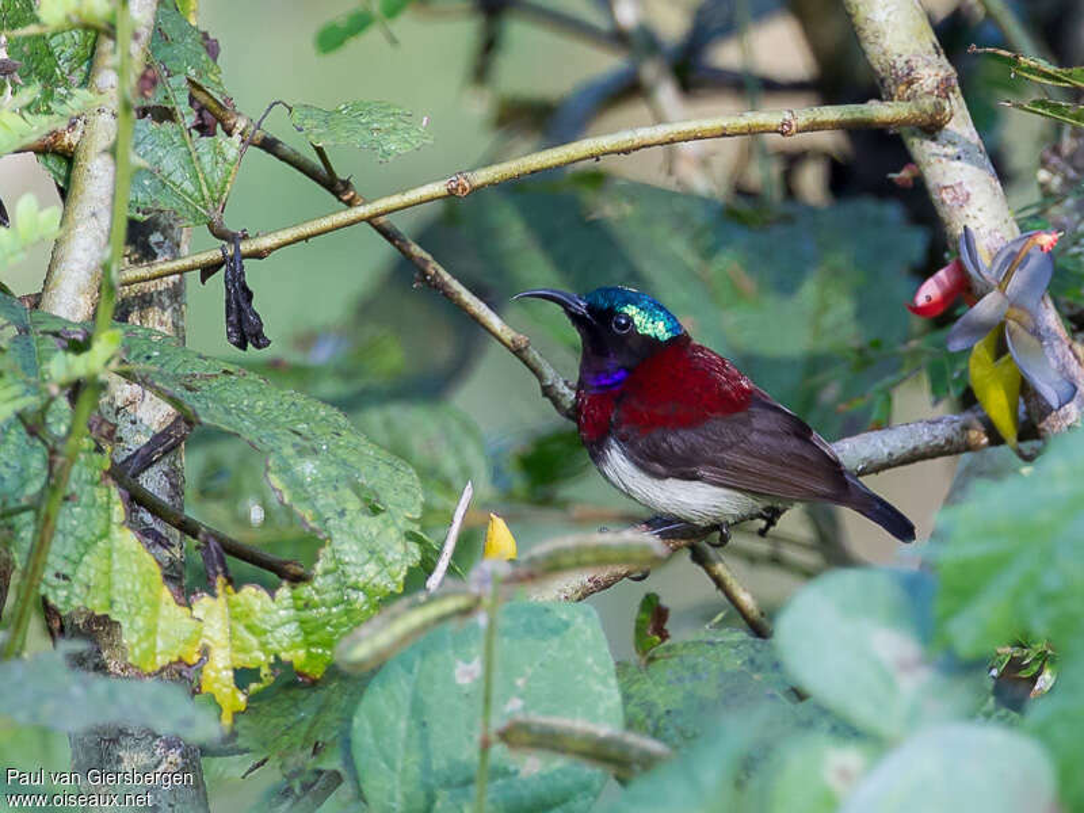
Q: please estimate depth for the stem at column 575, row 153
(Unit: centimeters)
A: 29.8 cm
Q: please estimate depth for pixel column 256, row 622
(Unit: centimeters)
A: 27.5 cm
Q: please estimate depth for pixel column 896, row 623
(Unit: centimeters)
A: 21.2 cm
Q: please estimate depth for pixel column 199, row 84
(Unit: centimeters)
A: 30.4 cm
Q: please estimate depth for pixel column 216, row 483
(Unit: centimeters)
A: 43.5 cm
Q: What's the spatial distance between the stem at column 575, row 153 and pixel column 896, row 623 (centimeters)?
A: 11.2 cm
